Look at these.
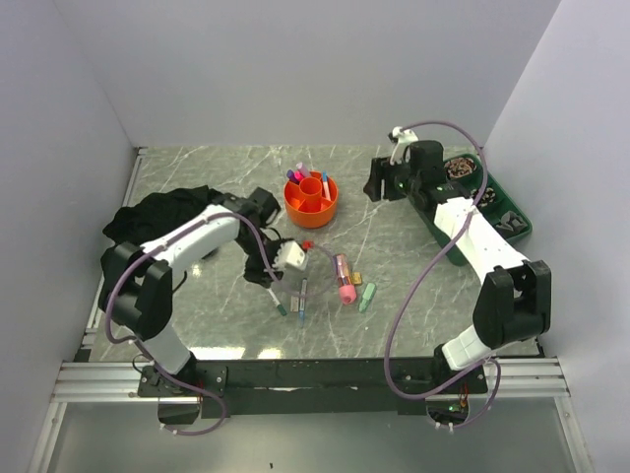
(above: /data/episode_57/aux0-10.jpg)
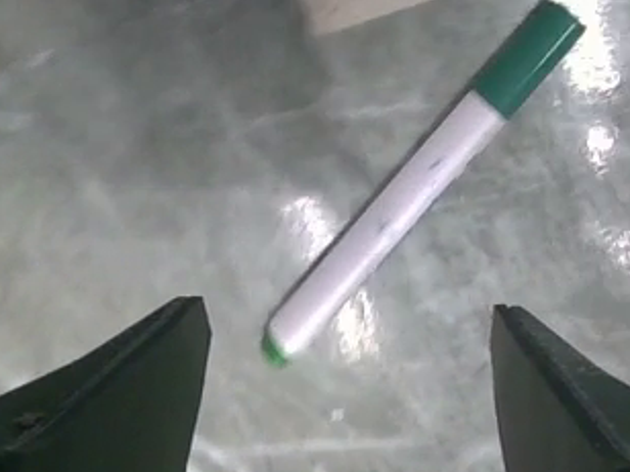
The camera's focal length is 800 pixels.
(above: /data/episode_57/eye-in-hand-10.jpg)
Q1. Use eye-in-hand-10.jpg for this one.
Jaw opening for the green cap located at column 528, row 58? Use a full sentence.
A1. The width across the green cap located at column 528, row 58 works out to 0.014 m.

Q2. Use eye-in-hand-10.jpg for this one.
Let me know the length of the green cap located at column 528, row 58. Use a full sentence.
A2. The estimate for the length of the green cap located at column 528, row 58 is 0.030 m.

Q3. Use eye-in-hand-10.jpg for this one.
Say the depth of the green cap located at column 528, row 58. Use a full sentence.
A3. The range from the camera to the green cap located at column 528, row 58 is 0.204 m.

